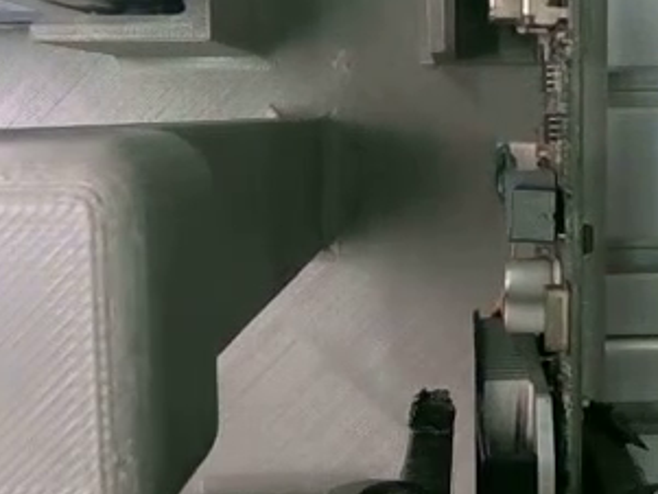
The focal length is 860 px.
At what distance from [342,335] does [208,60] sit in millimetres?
70

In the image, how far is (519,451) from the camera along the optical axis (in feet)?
0.413

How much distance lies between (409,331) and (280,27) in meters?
0.076

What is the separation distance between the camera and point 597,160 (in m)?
0.194

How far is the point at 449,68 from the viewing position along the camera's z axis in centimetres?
19.2

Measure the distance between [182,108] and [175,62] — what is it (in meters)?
0.010

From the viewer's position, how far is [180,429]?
68 mm

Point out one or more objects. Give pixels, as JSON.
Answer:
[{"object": "gpu", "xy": [565, 92]}]

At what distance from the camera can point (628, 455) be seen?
0.124 m

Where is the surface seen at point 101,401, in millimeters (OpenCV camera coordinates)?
(-15, 10, 62)

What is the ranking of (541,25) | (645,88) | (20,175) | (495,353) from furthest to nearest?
1. (645,88)
2. (495,353)
3. (541,25)
4. (20,175)

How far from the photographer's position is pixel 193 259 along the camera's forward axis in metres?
0.070

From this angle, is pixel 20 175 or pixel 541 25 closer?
pixel 20 175

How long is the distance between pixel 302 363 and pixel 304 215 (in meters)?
0.045

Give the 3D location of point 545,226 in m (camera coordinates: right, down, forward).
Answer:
(0.032, -0.003, 0.126)

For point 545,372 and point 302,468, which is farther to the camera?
point 302,468

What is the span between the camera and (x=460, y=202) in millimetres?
196

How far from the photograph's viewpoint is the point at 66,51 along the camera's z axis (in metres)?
0.204
